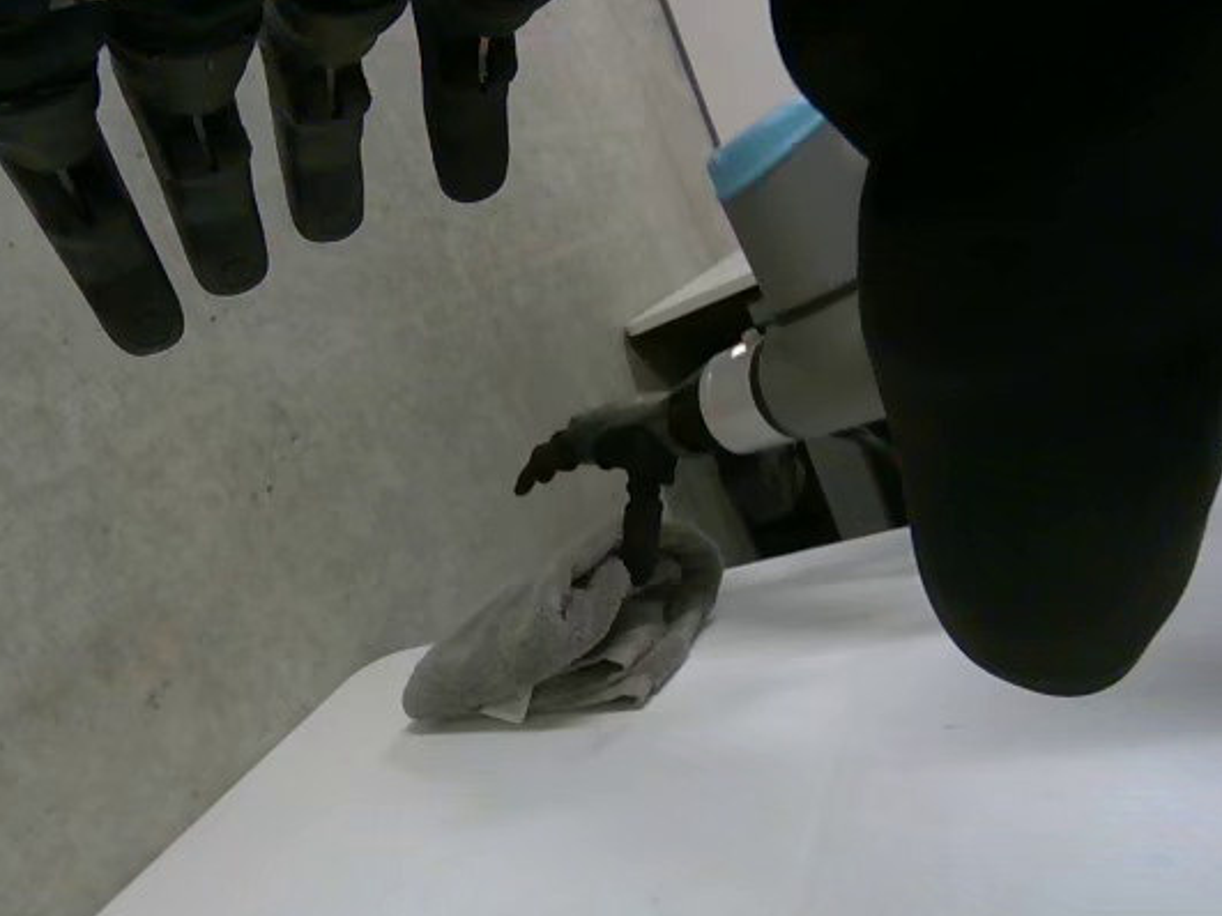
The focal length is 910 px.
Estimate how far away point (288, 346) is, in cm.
98.2
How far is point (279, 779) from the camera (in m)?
0.756
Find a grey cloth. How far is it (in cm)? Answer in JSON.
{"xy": [567, 640], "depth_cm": 58.9}
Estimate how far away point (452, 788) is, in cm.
59.3
